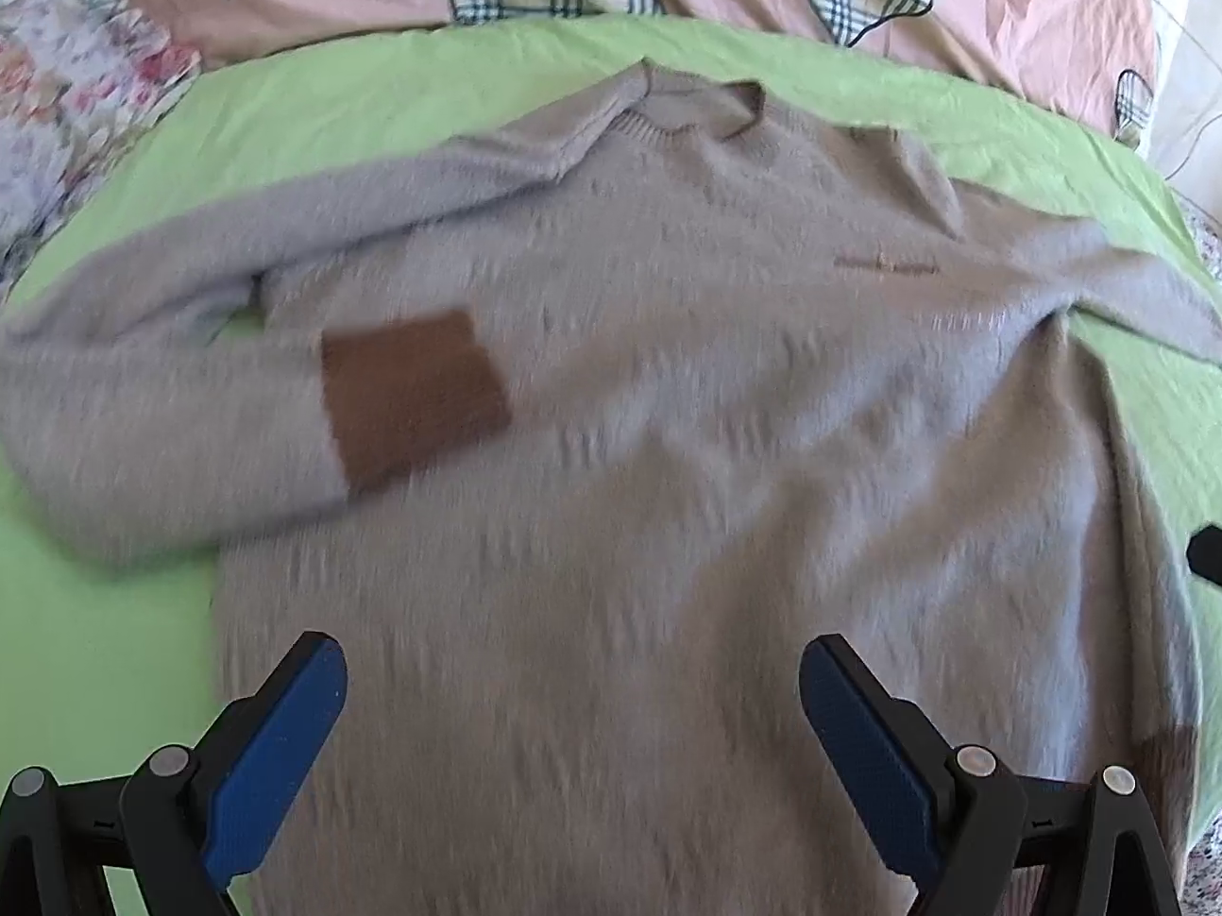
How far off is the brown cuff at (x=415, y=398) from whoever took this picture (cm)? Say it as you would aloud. nineteen centimetres
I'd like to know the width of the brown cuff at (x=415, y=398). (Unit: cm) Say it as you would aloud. six centimetres
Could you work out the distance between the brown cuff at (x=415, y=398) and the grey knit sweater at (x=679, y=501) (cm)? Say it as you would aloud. ten centimetres
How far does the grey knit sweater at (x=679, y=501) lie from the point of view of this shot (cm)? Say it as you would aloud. nineteen centimetres
